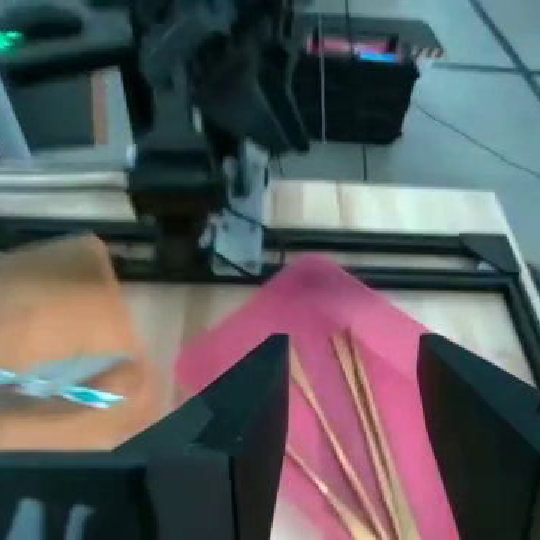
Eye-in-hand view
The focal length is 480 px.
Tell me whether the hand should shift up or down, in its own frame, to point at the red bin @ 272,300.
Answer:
Down
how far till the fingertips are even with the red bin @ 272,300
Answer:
Approx. 353 mm
